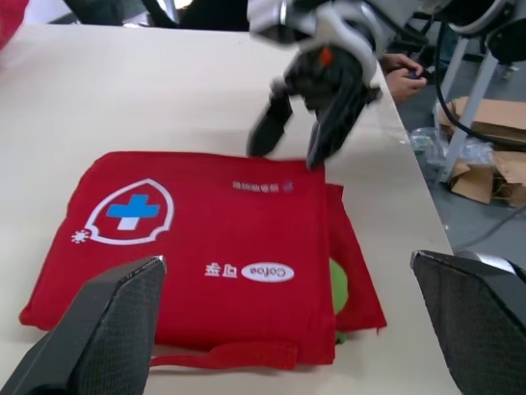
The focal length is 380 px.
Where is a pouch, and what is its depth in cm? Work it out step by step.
Location: (206, 240)
Edge pixels: (48, 252), (367, 269)
Size in the image = √((367 - 48)² + (269 - 252)²) = 319 px
Real size ≈ 20.2 cm
Distance from the camera = focal length · real size / size in the image = 380 · 20.2 / 319 = 24.1 cm
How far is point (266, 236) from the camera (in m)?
0.233
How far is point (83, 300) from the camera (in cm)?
7.1
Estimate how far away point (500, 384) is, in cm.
6.8
